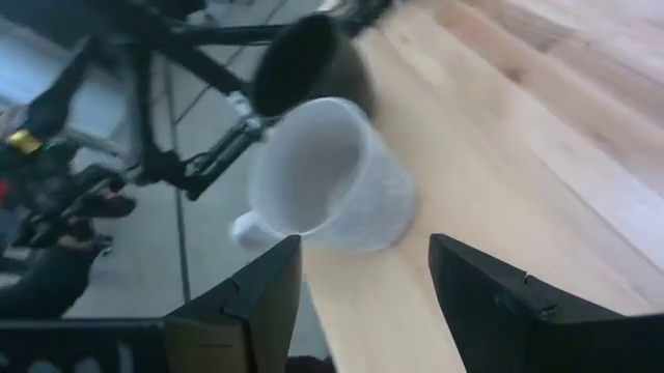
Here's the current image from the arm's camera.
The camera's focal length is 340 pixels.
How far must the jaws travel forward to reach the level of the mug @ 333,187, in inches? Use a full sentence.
Measured along the approach axis, the fingertips are short of the mug @ 333,187 by 7.5 in.
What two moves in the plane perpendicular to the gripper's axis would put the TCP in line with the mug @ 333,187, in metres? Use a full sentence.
The sideways and vertical offset from the gripper's axis to the mug @ 333,187 is 0.010 m to the left and 0.051 m down.
